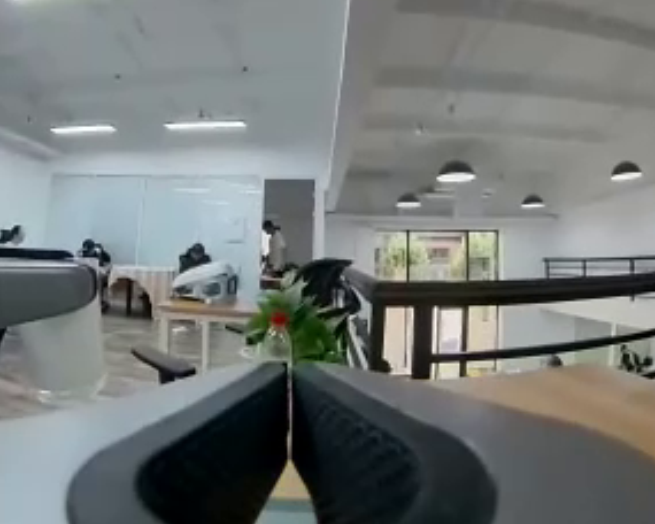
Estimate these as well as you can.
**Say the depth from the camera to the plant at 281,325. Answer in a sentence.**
The plant at 281,325 sits 0.67 m from the camera.

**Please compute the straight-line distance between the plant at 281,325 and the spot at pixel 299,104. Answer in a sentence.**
The straight-line distance between the plant at 281,325 and the spot at pixel 299,104 is 5.48 m.

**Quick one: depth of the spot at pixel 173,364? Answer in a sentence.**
The camera is separated from the spot at pixel 173,364 by 1.06 m.

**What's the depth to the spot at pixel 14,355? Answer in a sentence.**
The image puts the spot at pixel 14,355 at a depth of 2.47 m.

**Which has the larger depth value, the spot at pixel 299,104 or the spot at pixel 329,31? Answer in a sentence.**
Comparing how far the spot at pixel 299,104 and the spot at pixel 329,31 are from the camera, the farther is the spot at pixel 299,104.

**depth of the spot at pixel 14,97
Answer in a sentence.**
In camera coordinates, the spot at pixel 14,97 has a depth of 4.10 m.

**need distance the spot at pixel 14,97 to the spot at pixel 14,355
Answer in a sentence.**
The direct distance between the spot at pixel 14,97 and the spot at pixel 14,355 works out to 4.66 m.

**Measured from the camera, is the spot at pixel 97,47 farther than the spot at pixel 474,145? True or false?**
false

